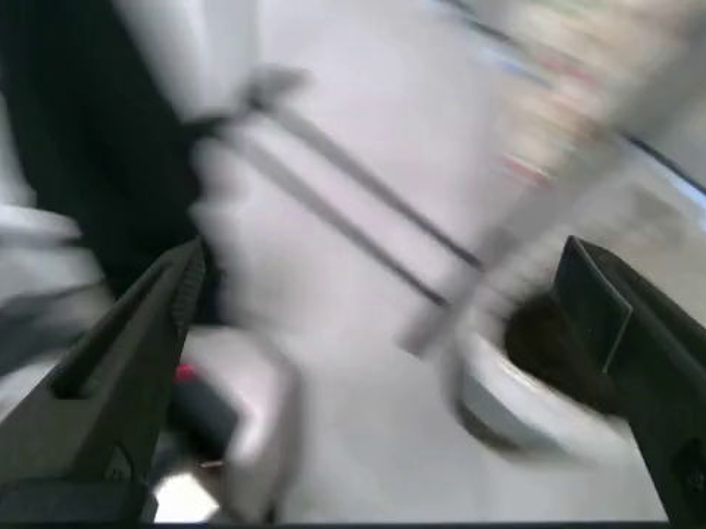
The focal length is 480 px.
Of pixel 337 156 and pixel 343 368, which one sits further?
pixel 337 156

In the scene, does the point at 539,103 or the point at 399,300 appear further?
the point at 399,300

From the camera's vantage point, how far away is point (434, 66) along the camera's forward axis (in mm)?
1408

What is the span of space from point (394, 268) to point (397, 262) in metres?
0.017

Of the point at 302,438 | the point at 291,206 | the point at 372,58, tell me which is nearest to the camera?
the point at 302,438

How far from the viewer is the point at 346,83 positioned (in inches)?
52.18

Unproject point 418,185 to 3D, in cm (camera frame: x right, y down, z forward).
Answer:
(16.7, -20.2, 123.4)

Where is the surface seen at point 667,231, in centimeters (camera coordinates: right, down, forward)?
(50.3, -5.3, 76.7)

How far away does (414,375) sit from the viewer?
1.041 m

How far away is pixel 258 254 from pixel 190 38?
0.680m

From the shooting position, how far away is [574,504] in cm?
99.2

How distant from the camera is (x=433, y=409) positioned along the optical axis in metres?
1.019

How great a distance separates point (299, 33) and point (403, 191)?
578mm

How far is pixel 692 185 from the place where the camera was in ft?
4.550

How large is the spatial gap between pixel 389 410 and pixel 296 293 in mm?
323

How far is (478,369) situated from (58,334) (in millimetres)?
564

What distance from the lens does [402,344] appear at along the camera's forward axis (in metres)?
1.063

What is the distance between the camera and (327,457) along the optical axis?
951mm

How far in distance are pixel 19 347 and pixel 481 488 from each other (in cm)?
86.6

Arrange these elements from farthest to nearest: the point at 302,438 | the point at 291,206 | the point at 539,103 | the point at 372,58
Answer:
the point at 372,58, the point at 291,206, the point at 302,438, the point at 539,103

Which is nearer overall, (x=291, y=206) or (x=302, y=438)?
(x=302, y=438)

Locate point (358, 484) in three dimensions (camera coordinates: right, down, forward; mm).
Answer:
(10, 436, 941)

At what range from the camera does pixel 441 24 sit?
1.480 metres
